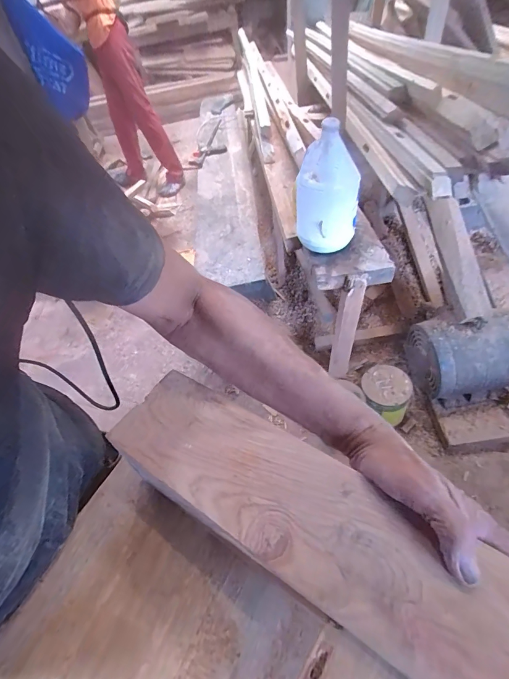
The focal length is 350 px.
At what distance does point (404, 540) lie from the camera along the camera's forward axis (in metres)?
0.263

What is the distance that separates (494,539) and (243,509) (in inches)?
7.48

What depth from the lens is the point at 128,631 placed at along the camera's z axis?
1.082 feet

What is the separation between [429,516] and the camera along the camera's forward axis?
25.2 centimetres

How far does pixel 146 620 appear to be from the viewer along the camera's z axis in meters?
0.333

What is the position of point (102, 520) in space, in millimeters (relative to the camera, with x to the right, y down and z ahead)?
(-171, 204, 396)

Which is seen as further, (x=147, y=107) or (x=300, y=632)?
(x=147, y=107)

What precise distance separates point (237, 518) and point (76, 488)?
21.7cm

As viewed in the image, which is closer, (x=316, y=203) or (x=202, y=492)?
(x=202, y=492)

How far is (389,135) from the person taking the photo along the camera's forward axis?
104.4cm

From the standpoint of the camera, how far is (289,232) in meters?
1.048

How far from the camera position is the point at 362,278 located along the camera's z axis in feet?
2.920

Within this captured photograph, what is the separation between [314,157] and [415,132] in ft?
1.344

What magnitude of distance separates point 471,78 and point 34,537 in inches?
50.72

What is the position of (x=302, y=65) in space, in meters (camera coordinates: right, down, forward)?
(0.264, -1.505, 1.933)

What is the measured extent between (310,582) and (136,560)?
0.210 metres

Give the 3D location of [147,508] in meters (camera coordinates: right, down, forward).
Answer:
(-0.123, 0.194, 0.403)

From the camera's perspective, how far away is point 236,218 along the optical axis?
5.089 ft

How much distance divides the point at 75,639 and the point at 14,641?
60mm

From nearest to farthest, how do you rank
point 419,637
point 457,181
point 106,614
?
point 419,637
point 106,614
point 457,181

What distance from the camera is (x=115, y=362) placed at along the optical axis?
5.332ft

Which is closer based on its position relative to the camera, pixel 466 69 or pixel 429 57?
pixel 466 69

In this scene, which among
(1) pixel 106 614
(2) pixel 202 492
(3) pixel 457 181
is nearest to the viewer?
(2) pixel 202 492
